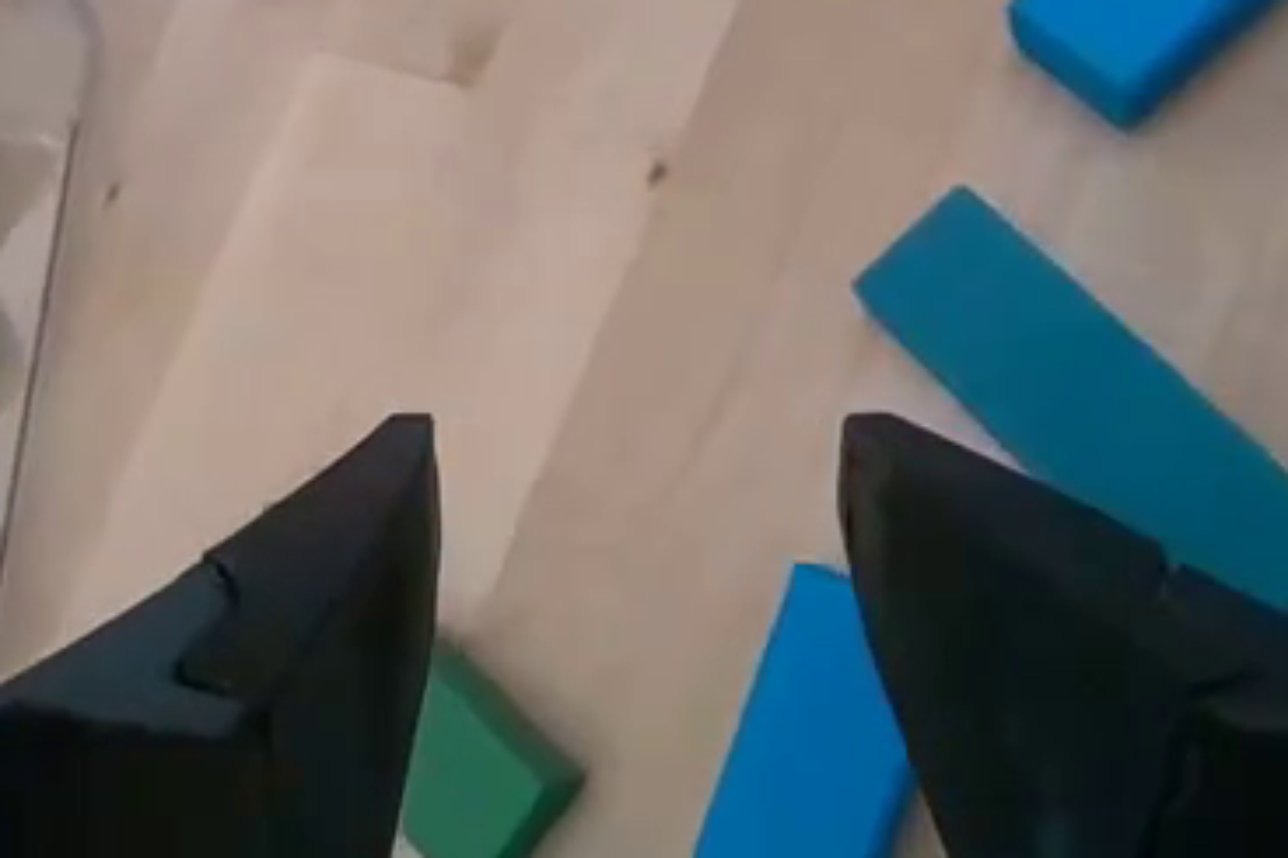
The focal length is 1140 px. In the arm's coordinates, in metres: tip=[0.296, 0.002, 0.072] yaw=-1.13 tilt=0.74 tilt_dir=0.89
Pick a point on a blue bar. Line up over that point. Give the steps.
Blue bar: at (789, 733)
Where the gripper would land: (788, 546)
Gap right in the picture ≈ 0.001 m
Gap up in the picture ≈ -0.028 m
Picture right, in the arm's axes = (cos(yaw), sin(yaw)) = (cos(-1.13), sin(-1.13)) = (0.427, -0.904)
Picture up, in the arm's axes = (-sin(yaw), cos(yaw)) = (0.904, 0.427)
Move = gap right × picture right + gap up × picture up = 0.001 × (0.427, -0.904) + (-0.028) × (0.904, 0.427) = (-0.025, -0.013) m
Goal = tip + move = (0.296, 0.002) + (-0.025, -0.013) = (0.271, -0.011) m
Distance to move = √((-0.025)² + (-0.013)²) = 0.028 m
Lined up to begin with (within 0.02 m)? 0.028 ≥ 0.02, so no
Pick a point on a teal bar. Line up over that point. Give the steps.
Teal bar: at (1097, 393)
Where the gripper would land: (788, 546)
Gap right in the picture ≈ 0.049 m
Gap up in the picture ≈ 0.019 m
Picture right, in the arm's axes = (cos(yaw), sin(yaw)) = (cos(-1.13), sin(-1.13)) = (0.427, -0.904)
Picture up, in the arm's axes = (-sin(yaw), cos(yaw)) = (0.904, 0.427)
Move = gap right × picture right + gap up × picture up = 0.049 × (0.427, -0.904) + 0.019 × (0.904, 0.427) = (0.038, -0.036) m
Goal = tip + move = (0.296, 0.002) + (0.038, -0.036) = (0.334, -0.034) m
Distance to move = √(0.038² + (-0.036)²) = 0.052 m
Lined up to begin with (within 0.02 m)? 0.052 ≥ 0.02, so no
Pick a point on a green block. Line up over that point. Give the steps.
Green block: at (474, 761)
Where the gripper would land: (788, 546)
Gap right in the picture ≈ -0.052 m
Gap up in the picture ≈ -0.034 m
Picture right, in the arm's axes = (cos(yaw), sin(yaw)) = (cos(-1.13), sin(-1.13)) = (0.427, -0.904)
Picture up, in the arm's axes = (-sin(yaw), cos(yaw)) = (0.904, 0.427)
Move = gap right × picture right + gap up × picture up = -0.052 × (0.427, -0.904) + (-0.034) × (0.904, 0.427) = (-0.053, 0.032) m
Goal = tip + move = (0.296, 0.002) + (-0.053, 0.032) = (0.243, 0.034) m
Distance to move = √((-0.053)² + 0.032²) = 0.062 m
Lined up to begin with (within 0.02 m)? 0.062 ≥ 0.02, so no
